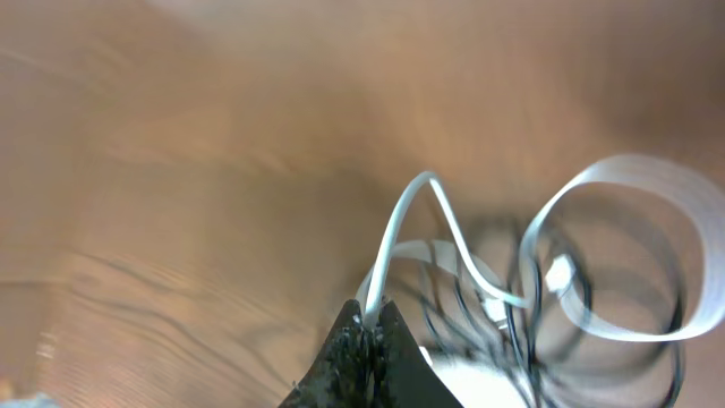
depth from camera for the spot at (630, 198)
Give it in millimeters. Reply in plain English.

Its depth is about 294 mm.

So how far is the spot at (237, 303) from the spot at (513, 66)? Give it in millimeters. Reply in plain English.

Estimated: 426 mm.

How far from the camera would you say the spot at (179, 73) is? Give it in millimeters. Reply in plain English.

Somewhere near 643 mm.

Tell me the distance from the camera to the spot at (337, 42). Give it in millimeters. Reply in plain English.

It's roughly 476 mm from the lens.

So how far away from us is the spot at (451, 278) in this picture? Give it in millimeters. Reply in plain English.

353 mm, roughly.

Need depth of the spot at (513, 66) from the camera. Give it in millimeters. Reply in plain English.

About 359 mm from the camera.

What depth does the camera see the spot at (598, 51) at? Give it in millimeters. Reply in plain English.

Depth: 325 mm.

